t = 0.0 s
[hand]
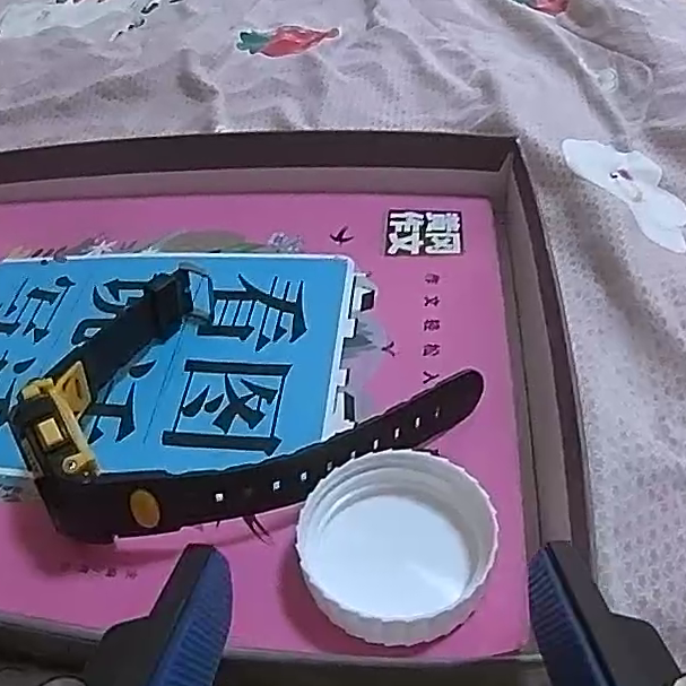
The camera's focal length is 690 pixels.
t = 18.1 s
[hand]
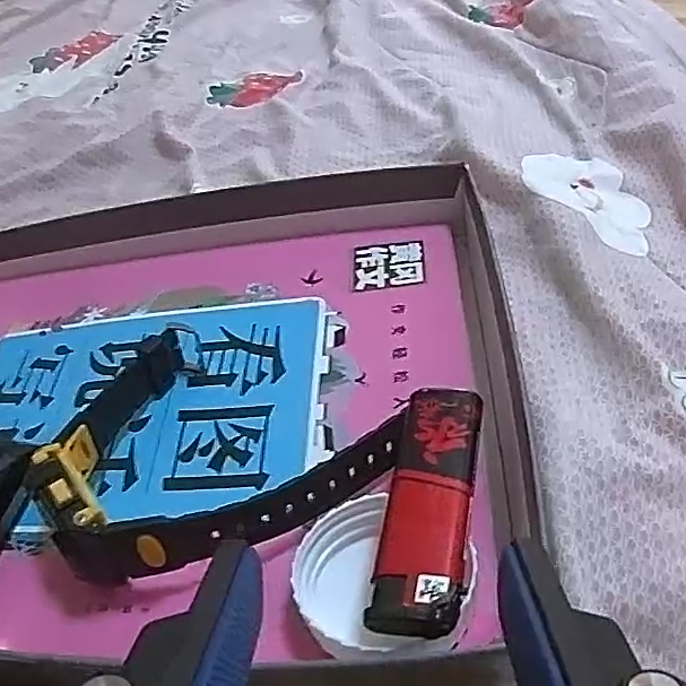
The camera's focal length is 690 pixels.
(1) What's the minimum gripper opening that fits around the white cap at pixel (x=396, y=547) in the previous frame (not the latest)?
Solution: 5.1 cm, roughly.
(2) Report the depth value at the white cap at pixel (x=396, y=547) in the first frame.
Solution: Roughly 17.4 cm.
